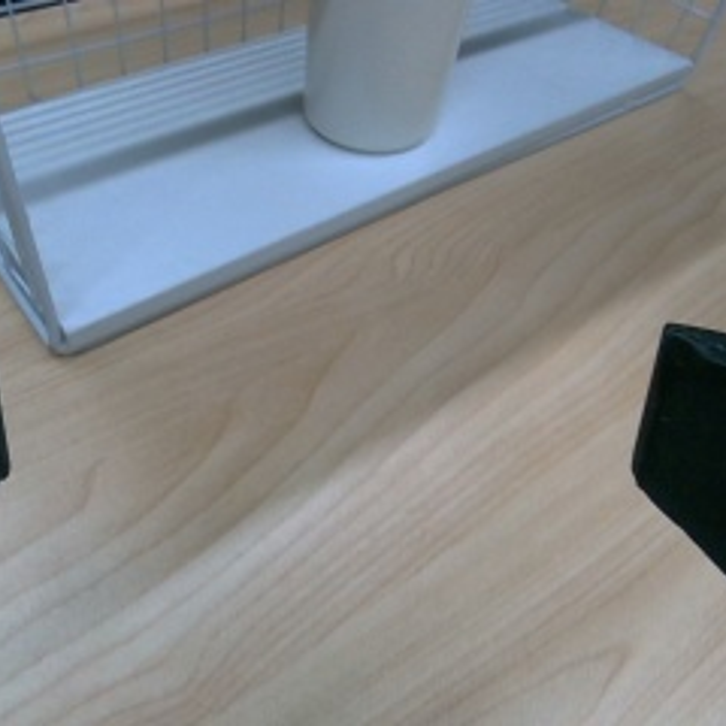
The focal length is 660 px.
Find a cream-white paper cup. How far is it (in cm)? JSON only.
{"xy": [382, 40], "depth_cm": 26.1}
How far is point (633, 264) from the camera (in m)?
0.291
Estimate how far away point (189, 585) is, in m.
0.191
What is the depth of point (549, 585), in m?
0.196
